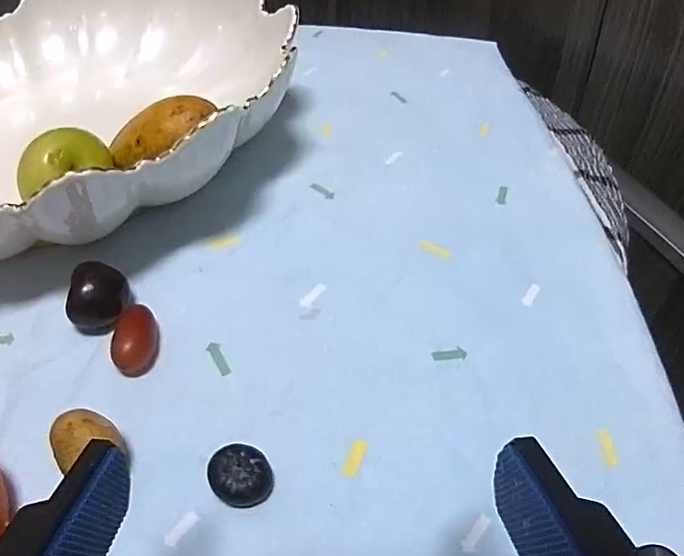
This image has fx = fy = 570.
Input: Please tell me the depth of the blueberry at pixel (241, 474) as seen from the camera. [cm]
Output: Approximately 16.9 centimetres.
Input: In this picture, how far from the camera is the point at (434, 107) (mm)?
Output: Roughly 345 millimetres from the viewpoint.
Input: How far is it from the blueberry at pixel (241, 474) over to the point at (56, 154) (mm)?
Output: They're about 161 millimetres apart.
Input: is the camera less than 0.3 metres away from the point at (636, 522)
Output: yes
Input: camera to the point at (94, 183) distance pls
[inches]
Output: It's roughly 7.5 inches from the lens.
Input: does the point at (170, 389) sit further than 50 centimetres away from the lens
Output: no
